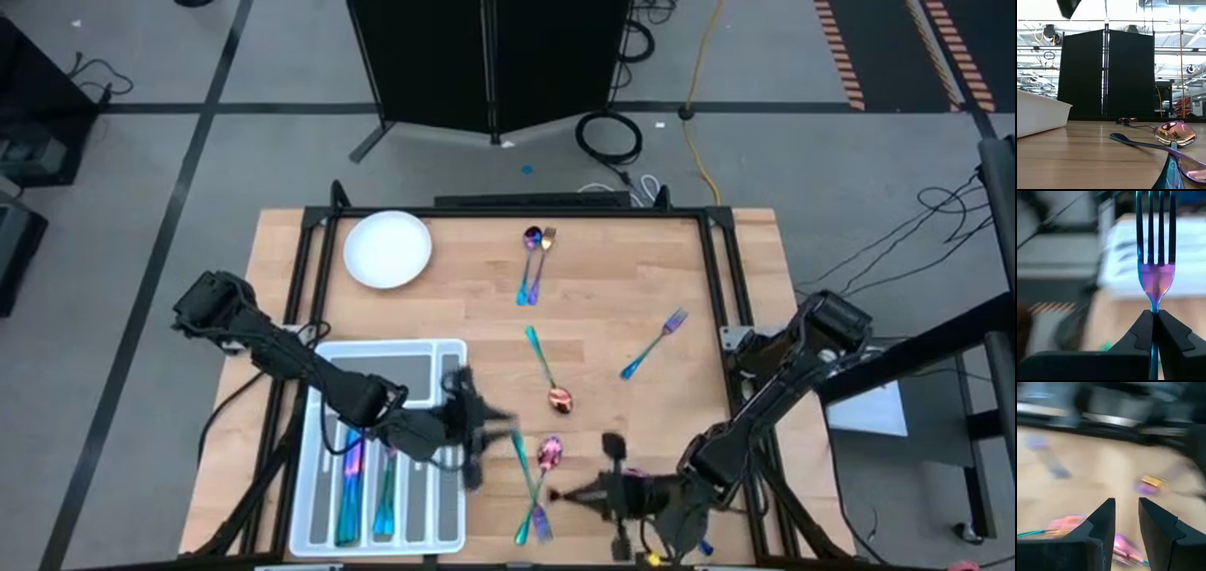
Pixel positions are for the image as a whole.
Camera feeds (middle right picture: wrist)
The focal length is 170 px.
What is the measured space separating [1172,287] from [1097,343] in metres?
0.168

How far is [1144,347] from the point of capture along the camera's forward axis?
0.059 metres

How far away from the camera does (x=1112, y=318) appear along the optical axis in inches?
12.06

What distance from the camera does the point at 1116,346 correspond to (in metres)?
0.061

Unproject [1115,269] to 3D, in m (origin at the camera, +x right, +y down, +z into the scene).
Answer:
(0.012, -0.037, 0.394)

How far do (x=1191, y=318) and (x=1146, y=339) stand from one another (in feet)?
0.827

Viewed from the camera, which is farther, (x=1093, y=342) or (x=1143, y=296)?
(x=1143, y=296)

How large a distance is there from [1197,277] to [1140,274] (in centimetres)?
27.5

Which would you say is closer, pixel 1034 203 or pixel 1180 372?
pixel 1180 372

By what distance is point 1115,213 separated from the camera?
1.761 feet

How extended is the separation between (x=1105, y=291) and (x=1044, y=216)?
0.393m

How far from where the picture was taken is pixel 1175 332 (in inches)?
2.72

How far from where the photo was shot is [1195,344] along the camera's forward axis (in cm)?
5.9

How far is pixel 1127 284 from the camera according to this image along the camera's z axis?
31.3cm

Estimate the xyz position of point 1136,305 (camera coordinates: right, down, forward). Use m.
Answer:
(0.049, 0.039, 0.322)

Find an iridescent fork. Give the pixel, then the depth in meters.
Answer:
[1156, 277], 0.100 meters

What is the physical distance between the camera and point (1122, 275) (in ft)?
1.217

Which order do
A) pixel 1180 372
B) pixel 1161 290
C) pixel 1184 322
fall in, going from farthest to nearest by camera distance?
1. pixel 1184 322
2. pixel 1161 290
3. pixel 1180 372
